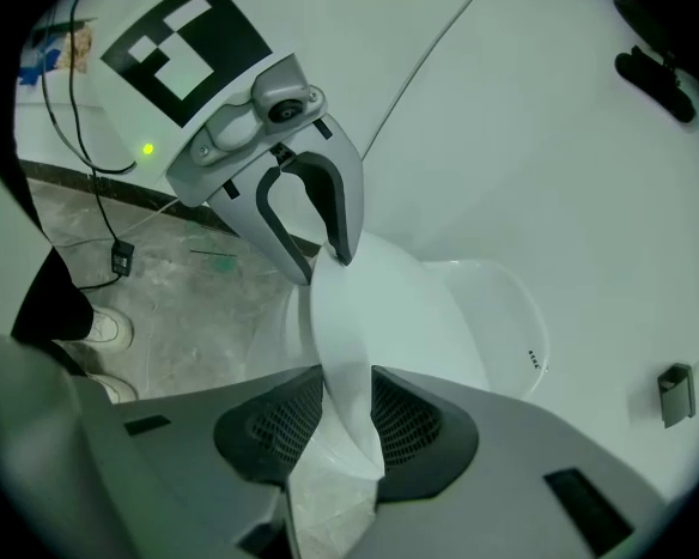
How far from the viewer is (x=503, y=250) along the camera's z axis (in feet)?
2.109

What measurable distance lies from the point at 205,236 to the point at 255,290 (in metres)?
0.269

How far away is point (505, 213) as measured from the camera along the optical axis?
646mm

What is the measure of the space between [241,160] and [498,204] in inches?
39.53

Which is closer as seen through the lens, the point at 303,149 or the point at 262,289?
the point at 303,149

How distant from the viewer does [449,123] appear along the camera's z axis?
17.05 inches

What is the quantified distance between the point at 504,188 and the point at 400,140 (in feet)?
1.959

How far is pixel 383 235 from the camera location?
835 mm

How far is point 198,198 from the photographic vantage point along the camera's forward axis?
8.5cm

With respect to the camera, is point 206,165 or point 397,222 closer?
point 206,165

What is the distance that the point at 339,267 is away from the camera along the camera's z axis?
163mm

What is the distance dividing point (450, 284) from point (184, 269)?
769 millimetres

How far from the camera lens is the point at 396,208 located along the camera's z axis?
0.715m

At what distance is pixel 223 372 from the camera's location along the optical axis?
0.419 m

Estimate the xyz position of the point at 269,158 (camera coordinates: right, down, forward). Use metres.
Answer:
(-0.049, -0.075, 0.095)

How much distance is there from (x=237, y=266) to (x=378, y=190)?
1.883 ft

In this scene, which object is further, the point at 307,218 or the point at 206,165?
the point at 307,218

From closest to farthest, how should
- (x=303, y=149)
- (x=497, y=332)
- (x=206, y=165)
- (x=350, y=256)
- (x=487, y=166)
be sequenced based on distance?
(x=206, y=165)
(x=303, y=149)
(x=350, y=256)
(x=497, y=332)
(x=487, y=166)

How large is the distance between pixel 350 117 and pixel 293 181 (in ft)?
0.855

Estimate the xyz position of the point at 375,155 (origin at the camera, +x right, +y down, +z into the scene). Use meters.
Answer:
(0.083, -0.398, 0.511)

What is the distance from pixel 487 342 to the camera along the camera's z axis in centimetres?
37.3

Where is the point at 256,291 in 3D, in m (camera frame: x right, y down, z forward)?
(-0.317, 0.041, 0.579)

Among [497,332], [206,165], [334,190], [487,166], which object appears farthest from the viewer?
[487,166]
